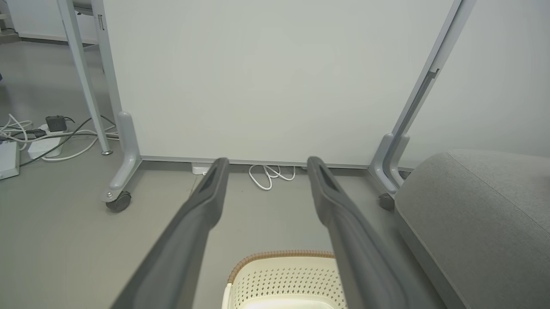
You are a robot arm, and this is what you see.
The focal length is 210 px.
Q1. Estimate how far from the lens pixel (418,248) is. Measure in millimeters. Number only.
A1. 564

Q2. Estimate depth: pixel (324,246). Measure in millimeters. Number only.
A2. 625

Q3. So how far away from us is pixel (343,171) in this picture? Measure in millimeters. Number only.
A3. 972

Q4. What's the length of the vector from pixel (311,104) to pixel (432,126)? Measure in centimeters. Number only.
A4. 52.6

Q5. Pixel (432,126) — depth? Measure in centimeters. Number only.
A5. 83.1

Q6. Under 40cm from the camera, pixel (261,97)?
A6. no

